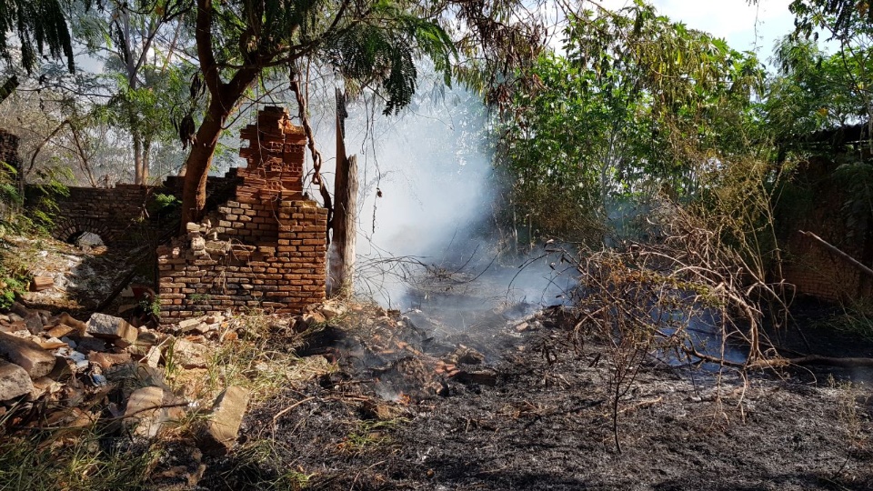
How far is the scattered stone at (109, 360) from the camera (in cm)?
475.0
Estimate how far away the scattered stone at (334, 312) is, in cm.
689.8
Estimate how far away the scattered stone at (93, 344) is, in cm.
506.2
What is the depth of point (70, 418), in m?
3.697
